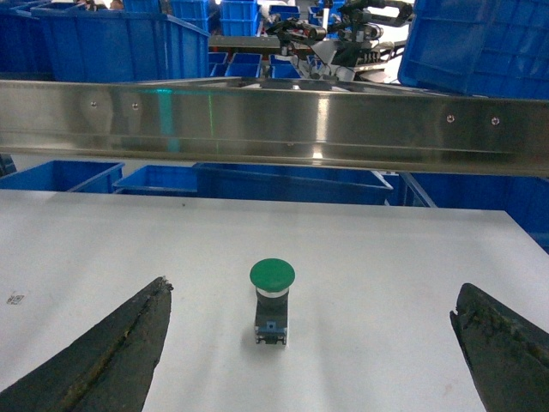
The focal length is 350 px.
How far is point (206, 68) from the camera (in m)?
1.173
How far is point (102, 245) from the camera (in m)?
0.433
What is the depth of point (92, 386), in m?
0.065
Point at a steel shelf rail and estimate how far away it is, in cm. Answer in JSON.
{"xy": [401, 130], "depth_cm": 44.2}
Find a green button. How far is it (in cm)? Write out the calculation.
Pixel: (271, 275)
Endpoints: (250, 275), (294, 275)
Apparent span = 294 - 250 = 44 px
Actual span: about 3.7 cm
Depth = focal length * actual span / apparent span = 350 * 3.7 / 44 = 29.4 cm
